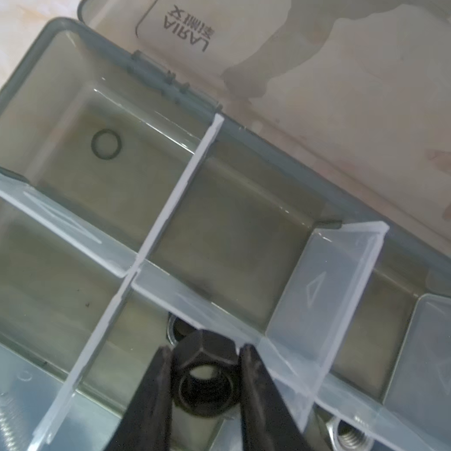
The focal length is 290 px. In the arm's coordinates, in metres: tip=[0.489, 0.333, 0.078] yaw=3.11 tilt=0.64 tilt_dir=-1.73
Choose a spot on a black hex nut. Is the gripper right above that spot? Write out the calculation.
Black hex nut: pixel (203, 381)
Spot straight below the gripper: (202, 362)
Error right in the picture ≈ -0.001 m
Error up in the picture ≈ -0.003 m
Picture right, in the arm's axes = (cos(yaw), sin(yaw)) = (cos(3.11), sin(3.11)) = (-1.000, 0.032)
Picture up, in the arm's axes = (-sin(yaw), cos(yaw)) = (-0.032, -1.000)
Move = error right · picture right + error up · picture up = -0.001 · (-1.000, 0.032) + (-0.003) · (-0.032, -1.000) = (0.001, 0.003) m
New position = tip + move = (0.489, 0.333) + (0.001, 0.003) = (0.490, 0.336) m
Length of the move = √(0.001² + 0.003²) = 0.003 m
Lined up (within 0.02 m)? 0.003 < 0.02, so yes
